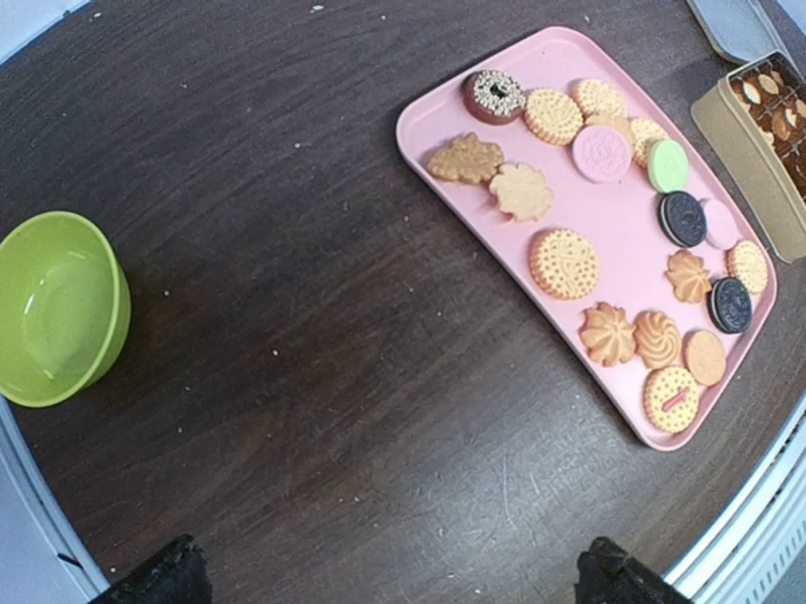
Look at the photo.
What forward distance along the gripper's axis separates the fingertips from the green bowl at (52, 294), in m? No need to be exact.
0.17 m
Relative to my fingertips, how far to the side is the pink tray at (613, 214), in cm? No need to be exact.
right by 16 cm
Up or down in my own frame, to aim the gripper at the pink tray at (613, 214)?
up
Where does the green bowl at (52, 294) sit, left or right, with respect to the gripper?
left
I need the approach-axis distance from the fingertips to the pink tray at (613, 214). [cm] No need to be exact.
25 cm
